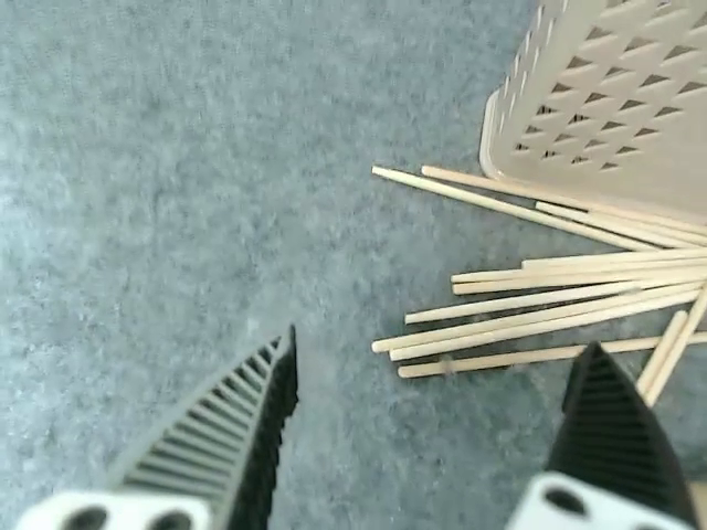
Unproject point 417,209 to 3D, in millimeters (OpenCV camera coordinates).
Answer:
(33, -31, 255)

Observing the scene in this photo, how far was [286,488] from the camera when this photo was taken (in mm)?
220

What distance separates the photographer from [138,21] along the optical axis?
289 millimetres

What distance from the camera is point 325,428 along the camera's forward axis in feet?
0.745

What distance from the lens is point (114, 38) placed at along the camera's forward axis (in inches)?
11.26

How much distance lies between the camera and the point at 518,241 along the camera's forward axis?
0.250m

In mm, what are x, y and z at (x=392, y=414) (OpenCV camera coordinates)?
(18, 67, 228)

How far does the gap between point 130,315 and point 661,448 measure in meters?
0.224

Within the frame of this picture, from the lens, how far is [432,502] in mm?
219

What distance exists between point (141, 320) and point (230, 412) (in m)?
0.166

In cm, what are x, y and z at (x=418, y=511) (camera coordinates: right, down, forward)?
(2.8, 10.6, 21.8)

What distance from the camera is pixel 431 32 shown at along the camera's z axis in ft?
0.939

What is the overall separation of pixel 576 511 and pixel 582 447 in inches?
0.71

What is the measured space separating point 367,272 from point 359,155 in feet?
0.212

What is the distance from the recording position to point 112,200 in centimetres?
25.7

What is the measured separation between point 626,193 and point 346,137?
14.5cm

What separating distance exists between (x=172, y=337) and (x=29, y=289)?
75 mm

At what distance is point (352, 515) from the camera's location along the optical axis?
21.7cm
